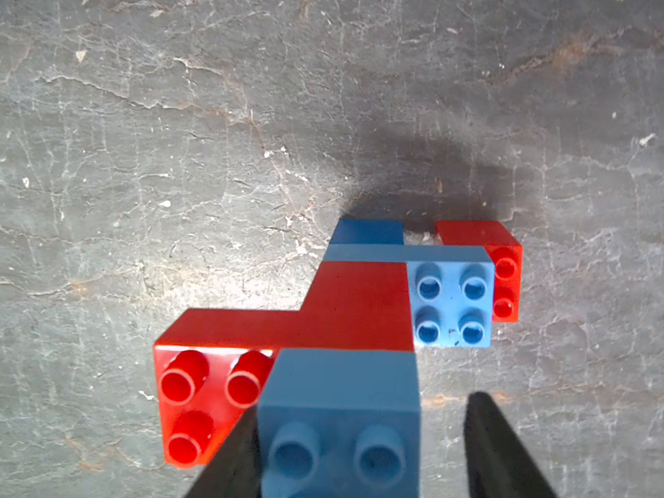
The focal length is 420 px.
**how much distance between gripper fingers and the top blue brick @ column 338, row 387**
The gap between the jaw tips and the top blue brick @ column 338, row 387 is about 2.1 centimeters.

